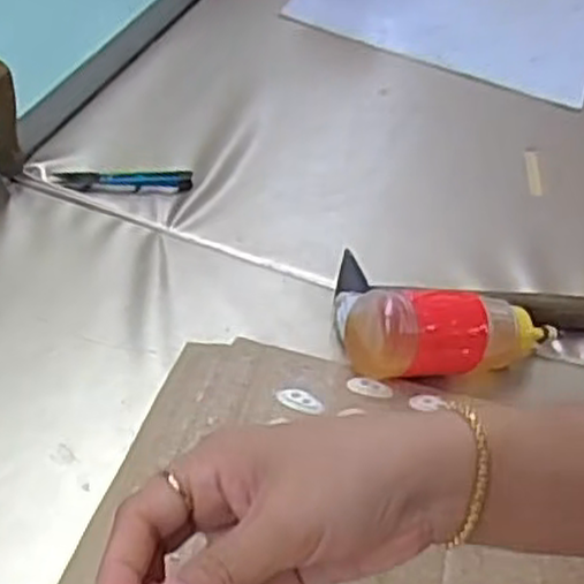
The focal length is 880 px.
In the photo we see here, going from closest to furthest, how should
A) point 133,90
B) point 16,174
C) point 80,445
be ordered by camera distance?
point 80,445, point 16,174, point 133,90

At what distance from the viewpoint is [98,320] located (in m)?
0.529

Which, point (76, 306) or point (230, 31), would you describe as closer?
point (76, 306)

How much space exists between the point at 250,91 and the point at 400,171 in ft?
0.487

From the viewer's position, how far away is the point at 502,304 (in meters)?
0.544

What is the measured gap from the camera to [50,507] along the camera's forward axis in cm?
42.4

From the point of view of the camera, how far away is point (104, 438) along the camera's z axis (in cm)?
46.1

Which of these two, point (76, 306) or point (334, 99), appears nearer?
point (76, 306)

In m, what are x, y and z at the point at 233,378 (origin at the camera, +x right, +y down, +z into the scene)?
(-0.033, 0.049, 0.487)

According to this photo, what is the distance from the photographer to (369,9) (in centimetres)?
91.8

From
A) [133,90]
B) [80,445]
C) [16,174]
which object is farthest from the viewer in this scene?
[133,90]

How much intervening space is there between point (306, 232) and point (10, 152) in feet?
0.684

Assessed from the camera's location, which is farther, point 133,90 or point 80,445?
point 133,90

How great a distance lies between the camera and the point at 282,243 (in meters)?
0.620

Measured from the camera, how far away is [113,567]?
0.954 ft

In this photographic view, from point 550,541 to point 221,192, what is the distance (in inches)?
14.96

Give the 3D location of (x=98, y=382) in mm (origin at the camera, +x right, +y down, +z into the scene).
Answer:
(-110, 52, 491)

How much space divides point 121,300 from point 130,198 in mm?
107

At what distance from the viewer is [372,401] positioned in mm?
500

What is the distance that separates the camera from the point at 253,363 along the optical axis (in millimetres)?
502

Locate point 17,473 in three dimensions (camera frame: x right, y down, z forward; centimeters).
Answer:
(-13.9, 9.2, 43.2)

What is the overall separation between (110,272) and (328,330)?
0.475 ft

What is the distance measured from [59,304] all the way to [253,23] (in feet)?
1.331
